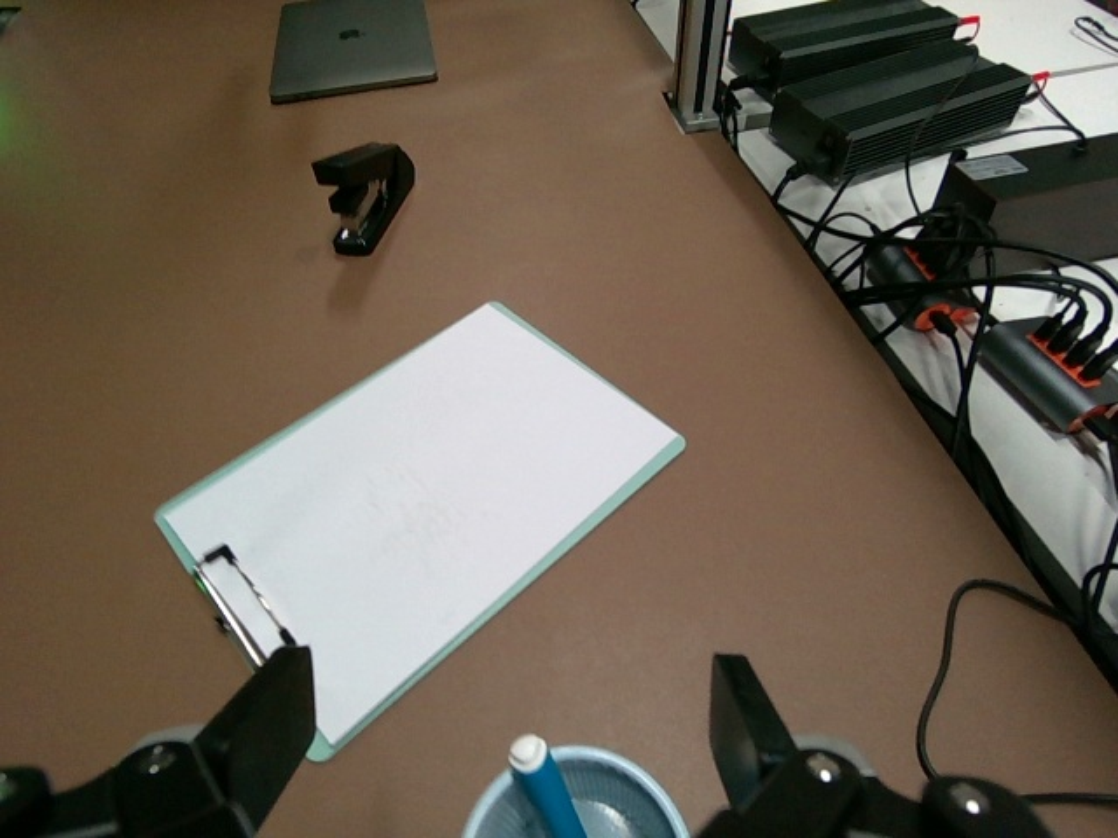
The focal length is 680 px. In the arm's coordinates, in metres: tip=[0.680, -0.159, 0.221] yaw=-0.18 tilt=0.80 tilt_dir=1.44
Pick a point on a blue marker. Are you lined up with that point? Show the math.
Blue marker: pixel (545, 795)
Going straight down, the gripper lands at: (549, 771)
Error right in the image ~ -0.002 m
Error up in the image ~ -0.005 m
Image right, in the arm's axes = (cos(yaw), sin(yaw)) = (cos(-0.18), sin(-0.18)) = (0.984, -0.179)
Image up, in the arm's axes = (-sin(yaw), cos(yaw)) = (0.179, 0.984)
Move = error right * image right + error up * image up = -0.002 * (0.984, -0.179) + (-0.005) * (0.179, 0.984) = (-0.003, -0.005) m
Goal = tip + move = (0.680, -0.159) + (-0.003, -0.005) = (0.677, -0.164) m
Distance to move = sqrt((-0.003)**2 + (-0.005)**2) = 0.006 m
Lined up (within 0.02 m)? 0.006 < 0.02, so yes
